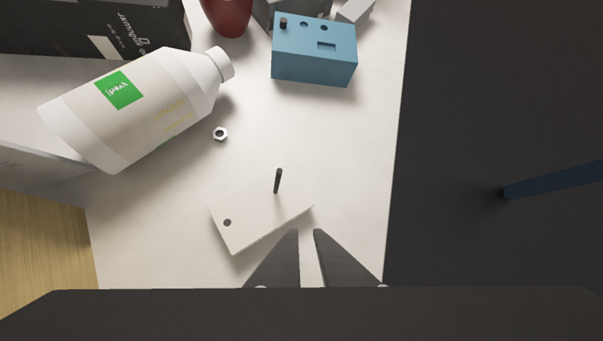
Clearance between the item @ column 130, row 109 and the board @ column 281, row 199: 65 mm
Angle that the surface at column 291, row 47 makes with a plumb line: 90°
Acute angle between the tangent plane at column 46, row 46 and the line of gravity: 0°
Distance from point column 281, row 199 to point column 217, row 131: 95 mm
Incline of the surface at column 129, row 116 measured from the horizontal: 41°
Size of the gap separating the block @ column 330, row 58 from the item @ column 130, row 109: 42 mm
